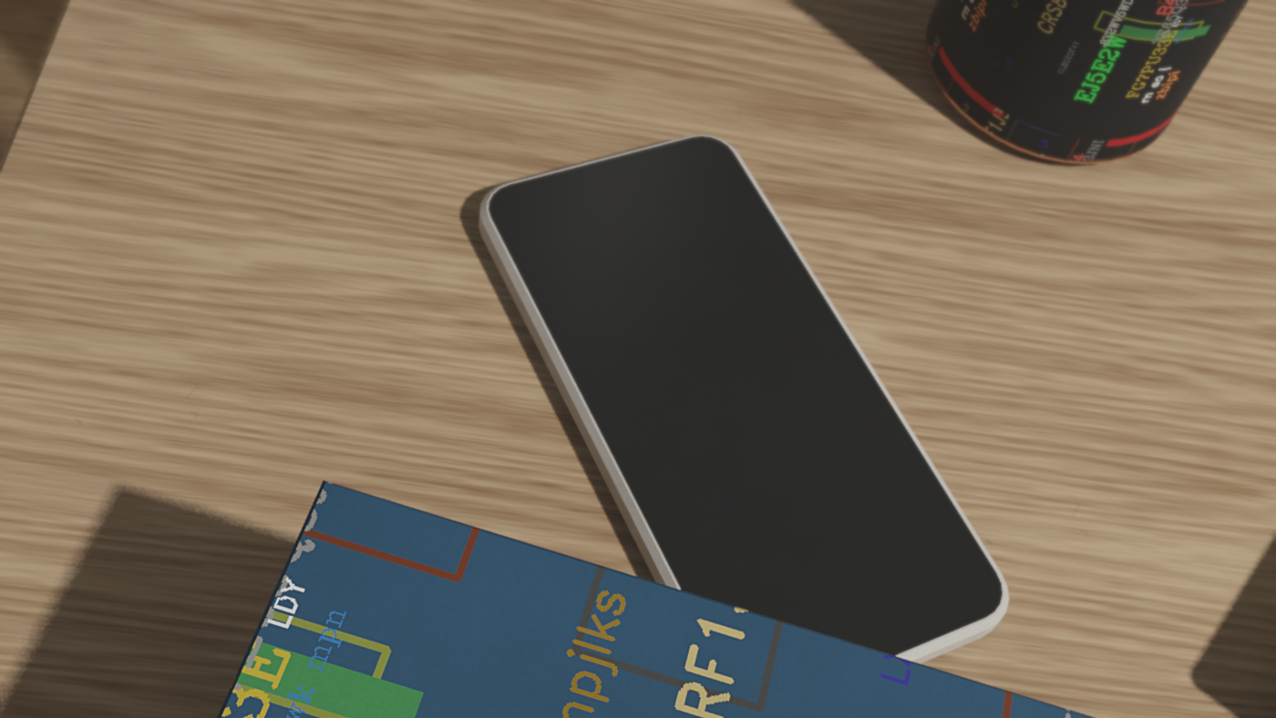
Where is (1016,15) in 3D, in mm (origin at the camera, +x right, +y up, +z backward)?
(97, 88, -385)

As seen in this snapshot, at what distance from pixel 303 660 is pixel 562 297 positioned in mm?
135

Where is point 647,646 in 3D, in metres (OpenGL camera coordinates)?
(0.002, -0.048, -0.254)

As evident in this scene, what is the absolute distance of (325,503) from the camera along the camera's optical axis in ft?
0.854

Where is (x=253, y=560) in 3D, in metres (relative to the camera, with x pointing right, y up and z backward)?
(-0.081, -0.042, -0.318)

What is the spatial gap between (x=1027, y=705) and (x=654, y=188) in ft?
0.561

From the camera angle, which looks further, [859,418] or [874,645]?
[859,418]

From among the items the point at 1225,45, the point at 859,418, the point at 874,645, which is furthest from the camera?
the point at 1225,45

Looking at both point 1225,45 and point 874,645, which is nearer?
point 874,645

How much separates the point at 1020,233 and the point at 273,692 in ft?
0.796

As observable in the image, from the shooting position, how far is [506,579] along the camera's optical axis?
10.13 inches

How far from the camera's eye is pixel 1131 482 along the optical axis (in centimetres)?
36.2

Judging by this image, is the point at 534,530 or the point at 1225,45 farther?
the point at 1225,45

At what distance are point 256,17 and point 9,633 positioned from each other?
18.0cm

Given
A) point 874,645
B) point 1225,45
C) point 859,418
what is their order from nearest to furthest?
point 874,645 → point 859,418 → point 1225,45

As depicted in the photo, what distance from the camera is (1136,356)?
1.261 feet

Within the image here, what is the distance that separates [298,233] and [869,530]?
6.04 inches

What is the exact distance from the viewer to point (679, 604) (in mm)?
260

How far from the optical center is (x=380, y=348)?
1.154ft

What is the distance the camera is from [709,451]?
340mm

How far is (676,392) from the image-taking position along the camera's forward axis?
0.347 meters

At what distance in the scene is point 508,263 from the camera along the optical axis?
36.2cm

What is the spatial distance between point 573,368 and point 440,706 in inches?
4.64
